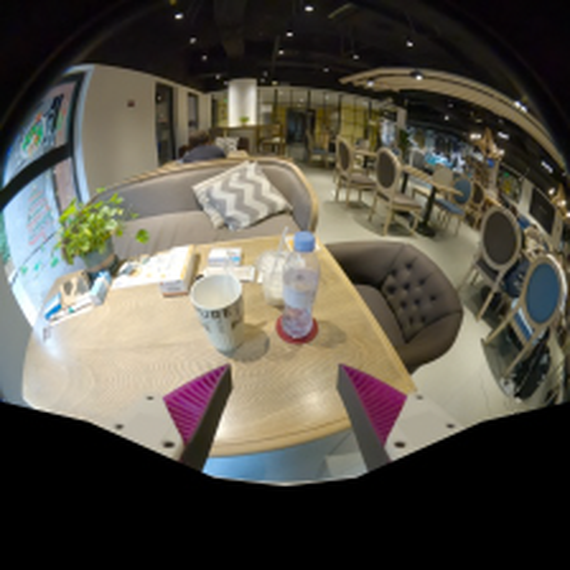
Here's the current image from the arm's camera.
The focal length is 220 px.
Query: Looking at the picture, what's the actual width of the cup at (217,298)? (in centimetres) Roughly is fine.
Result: 8 cm
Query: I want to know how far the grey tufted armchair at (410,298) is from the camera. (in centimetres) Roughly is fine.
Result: 80 cm
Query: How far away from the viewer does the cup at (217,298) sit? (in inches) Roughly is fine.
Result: 16 in
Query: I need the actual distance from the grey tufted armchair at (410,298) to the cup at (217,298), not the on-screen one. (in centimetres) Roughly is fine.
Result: 74 cm
